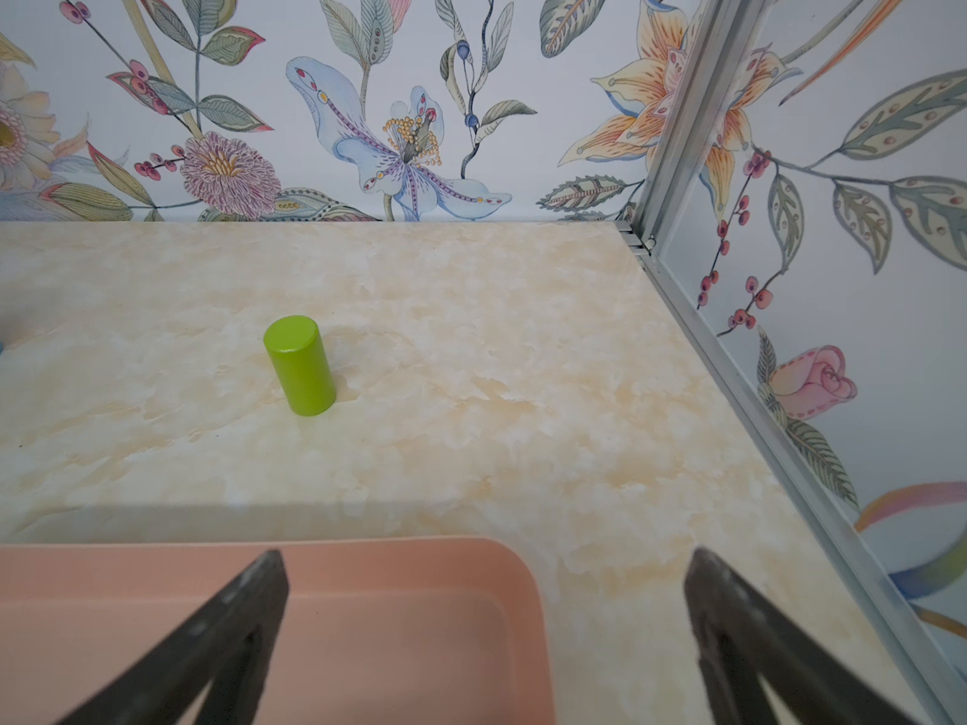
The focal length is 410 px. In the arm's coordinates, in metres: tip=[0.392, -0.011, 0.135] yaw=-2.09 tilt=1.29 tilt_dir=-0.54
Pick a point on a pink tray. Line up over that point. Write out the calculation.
Pink tray: at (411, 638)
Spot straight below the gripper: (467, 689)
Offset right in the picture ≈ -0.026 m
Offset up in the picture ≈ 0.017 m
Picture right, in the arm's axes = (cos(yaw), sin(yaw)) = (cos(-2.09), sin(-2.09)) = (-0.496, -0.868)
Picture up, in the arm's axes = (-sin(yaw), cos(yaw)) = (0.868, -0.496)
Move = offset right × picture right + offset up × picture up = -0.026 × (-0.496, -0.868) + 0.017 × (0.868, -0.496) = (0.028, 0.014) m
Goal = tip + move = (0.392, -0.011) + (0.028, 0.014) = (0.420, 0.003) m
Length of the move = √(0.028² + 0.014²) = 0.031 m
Lined up before moving (within 0.02 m)? 0.031 ≥ 0.02, so no
